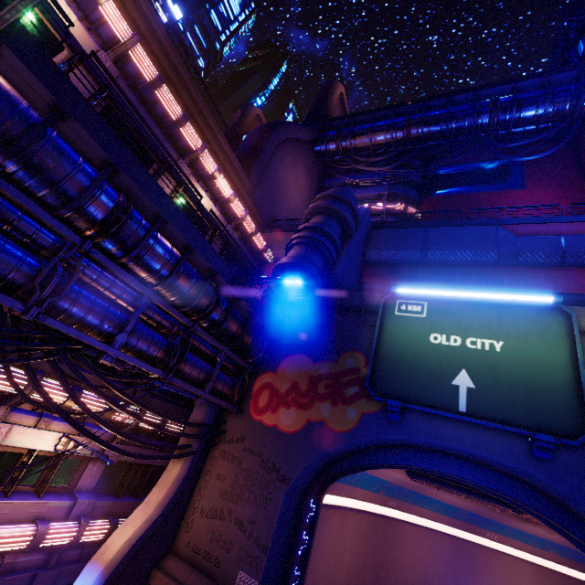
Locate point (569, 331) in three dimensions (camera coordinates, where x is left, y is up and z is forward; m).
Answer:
(-11.14, -1.56, 11.74)

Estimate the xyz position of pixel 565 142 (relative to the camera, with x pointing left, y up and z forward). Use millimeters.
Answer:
(-24268, 13374, 26016)

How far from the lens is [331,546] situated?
63.7 feet

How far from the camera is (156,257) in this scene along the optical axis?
984cm

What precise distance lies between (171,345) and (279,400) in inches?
258

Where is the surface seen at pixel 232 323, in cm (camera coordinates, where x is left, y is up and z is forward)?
(278, -142, 1357)

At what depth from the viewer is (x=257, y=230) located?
2172cm

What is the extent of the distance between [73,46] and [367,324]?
57.1 feet

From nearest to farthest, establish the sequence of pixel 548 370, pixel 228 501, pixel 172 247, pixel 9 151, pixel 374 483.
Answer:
1. pixel 9 151
2. pixel 172 247
3. pixel 548 370
4. pixel 228 501
5. pixel 374 483

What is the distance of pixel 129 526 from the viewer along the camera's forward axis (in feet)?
38.3

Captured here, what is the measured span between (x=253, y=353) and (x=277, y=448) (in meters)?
4.64

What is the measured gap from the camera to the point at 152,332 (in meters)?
10.9

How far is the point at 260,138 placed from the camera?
88.8ft

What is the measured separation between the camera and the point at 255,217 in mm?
25141

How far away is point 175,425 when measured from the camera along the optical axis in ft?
53.3

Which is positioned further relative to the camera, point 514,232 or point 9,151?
point 514,232

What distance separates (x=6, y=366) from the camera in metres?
8.32

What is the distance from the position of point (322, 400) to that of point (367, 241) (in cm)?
1170

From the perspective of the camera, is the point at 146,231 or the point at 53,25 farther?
the point at 53,25

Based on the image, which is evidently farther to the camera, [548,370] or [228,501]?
[228,501]

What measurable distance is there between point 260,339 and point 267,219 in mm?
16944

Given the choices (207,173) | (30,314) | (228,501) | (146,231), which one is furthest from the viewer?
(207,173)

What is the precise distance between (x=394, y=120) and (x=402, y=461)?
112 ft
